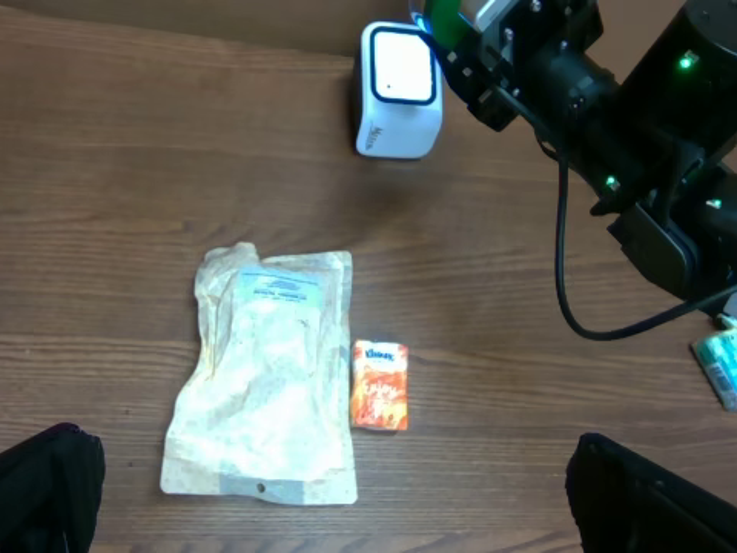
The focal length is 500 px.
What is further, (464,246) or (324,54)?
(324,54)

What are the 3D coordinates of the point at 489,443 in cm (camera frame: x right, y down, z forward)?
(11.2, 15.6, 47.5)

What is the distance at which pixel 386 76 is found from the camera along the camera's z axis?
52.6 cm

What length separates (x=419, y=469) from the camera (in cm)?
44.8

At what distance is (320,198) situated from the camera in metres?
0.532

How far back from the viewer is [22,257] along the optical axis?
0.425m

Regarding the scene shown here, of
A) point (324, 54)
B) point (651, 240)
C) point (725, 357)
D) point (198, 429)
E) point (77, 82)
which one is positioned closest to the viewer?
point (651, 240)

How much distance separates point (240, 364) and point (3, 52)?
433 millimetres

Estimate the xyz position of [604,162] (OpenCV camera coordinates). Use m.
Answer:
(0.153, -0.075, 0.338)

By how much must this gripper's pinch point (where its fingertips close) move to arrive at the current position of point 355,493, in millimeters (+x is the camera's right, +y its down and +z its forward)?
(-3, 144, 312)

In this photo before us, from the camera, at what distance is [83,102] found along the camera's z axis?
503 millimetres

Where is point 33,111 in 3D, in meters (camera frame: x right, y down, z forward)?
(-0.345, -0.170, 0.484)

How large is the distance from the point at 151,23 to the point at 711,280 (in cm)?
60.1

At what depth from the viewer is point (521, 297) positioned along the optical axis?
54.9cm

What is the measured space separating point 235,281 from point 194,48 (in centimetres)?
32.0

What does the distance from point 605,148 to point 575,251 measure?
0.277 m

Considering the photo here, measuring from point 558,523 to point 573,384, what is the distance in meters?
0.134

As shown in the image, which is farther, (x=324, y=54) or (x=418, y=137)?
(x=324, y=54)

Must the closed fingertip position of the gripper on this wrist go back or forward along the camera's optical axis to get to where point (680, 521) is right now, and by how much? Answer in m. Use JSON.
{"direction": "back", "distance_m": 0.025}

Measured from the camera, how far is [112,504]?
0.371 m

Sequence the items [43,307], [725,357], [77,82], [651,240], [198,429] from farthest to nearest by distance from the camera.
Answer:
[725,357]
[77,82]
[43,307]
[198,429]
[651,240]

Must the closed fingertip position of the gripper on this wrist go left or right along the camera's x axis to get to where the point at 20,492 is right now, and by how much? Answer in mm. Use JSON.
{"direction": "left", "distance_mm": 45}

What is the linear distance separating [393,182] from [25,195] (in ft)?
1.226

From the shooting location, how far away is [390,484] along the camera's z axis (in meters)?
0.436

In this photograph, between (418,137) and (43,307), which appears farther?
(418,137)

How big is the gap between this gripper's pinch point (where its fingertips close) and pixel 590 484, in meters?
0.048

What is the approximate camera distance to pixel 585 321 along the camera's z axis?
1.831 ft
